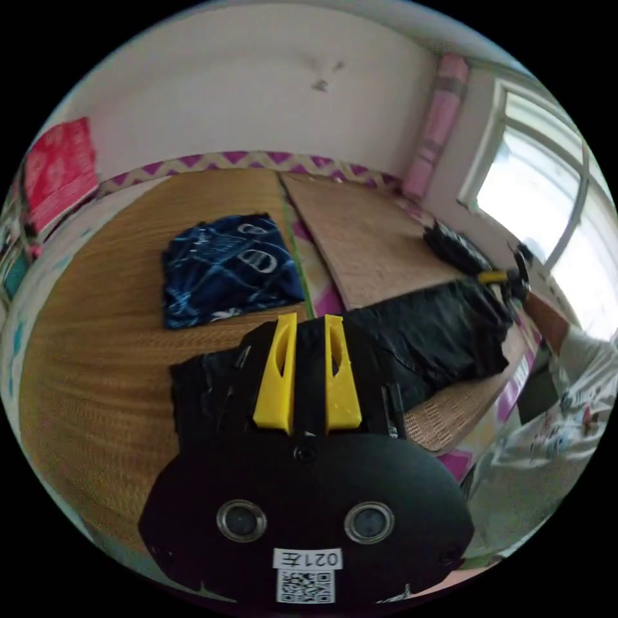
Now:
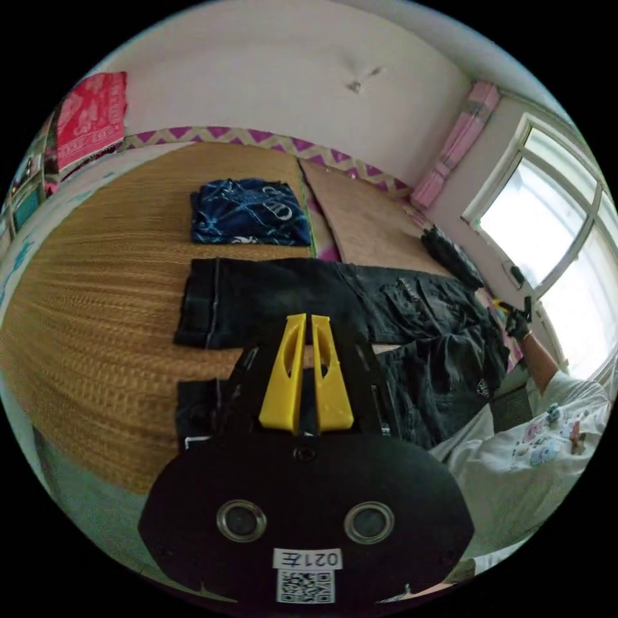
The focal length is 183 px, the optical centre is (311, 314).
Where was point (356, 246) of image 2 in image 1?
[359, 278]
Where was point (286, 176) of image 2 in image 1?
[266, 199]
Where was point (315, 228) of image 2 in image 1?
[306, 265]
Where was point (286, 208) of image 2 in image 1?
[267, 256]
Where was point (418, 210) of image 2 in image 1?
[411, 201]
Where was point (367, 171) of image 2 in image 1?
[352, 171]
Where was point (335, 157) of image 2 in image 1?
[316, 163]
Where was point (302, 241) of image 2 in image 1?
[294, 297]
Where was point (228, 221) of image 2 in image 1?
[202, 293]
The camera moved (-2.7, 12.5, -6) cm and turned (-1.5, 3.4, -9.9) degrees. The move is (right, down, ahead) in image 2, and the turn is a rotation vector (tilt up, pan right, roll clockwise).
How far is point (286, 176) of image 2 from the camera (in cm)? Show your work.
Match in image 1: (266, 199)
Lens distortion: too large to triangulate
Depth by eye ≈ 78.8 cm
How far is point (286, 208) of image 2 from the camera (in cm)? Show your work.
Match in image 1: (267, 256)
Lens distortion: too large to triangulate
Depth by eye ≈ 42.2 cm
